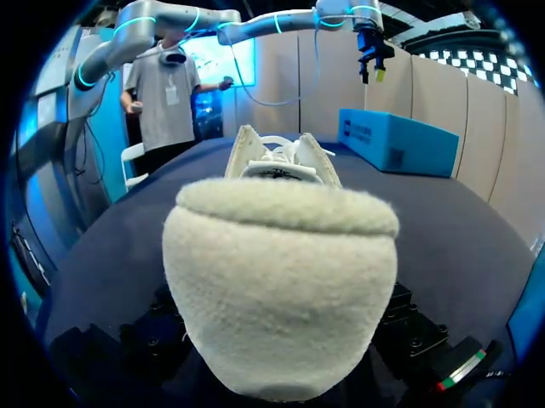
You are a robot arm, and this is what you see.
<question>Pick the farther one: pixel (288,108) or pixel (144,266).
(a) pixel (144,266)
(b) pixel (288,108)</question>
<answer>(b) pixel (288,108)</answer>
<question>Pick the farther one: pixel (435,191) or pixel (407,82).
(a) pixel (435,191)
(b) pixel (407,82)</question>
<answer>(b) pixel (407,82)</answer>
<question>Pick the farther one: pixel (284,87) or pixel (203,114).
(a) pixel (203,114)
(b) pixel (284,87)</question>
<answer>(a) pixel (203,114)</answer>
